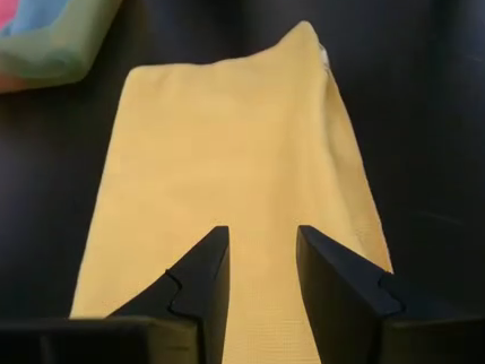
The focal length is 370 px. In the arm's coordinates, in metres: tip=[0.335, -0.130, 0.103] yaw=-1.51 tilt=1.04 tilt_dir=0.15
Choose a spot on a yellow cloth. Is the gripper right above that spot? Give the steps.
Yellow cloth: pixel (234, 150)
Spot straight below the gripper: (285, 343)
Gap right in the image ≈ -0.025 m
Gap up in the image ≈ 0.139 m
Image right, in the arm's axes = (cos(yaw), sin(yaw)) = (cos(-1.51), sin(-1.51)) = (0.061, -0.998)
Image up, in the arm's axes = (-sin(yaw), cos(yaw)) = (0.998, 0.061)
Move = gap right × image right + gap up × image up = -0.025 × (0.061, -0.998) + 0.139 × (0.998, 0.061) = (0.137, 0.033) m
New position = tip + move = (0.335, -0.130) + (0.137, 0.033) = (0.472, -0.097) m
Length of the move = √(0.137² + 0.033²) = 0.141 m
Lined up (within 0.02 m)? 0.141 ≥ 0.02, so no
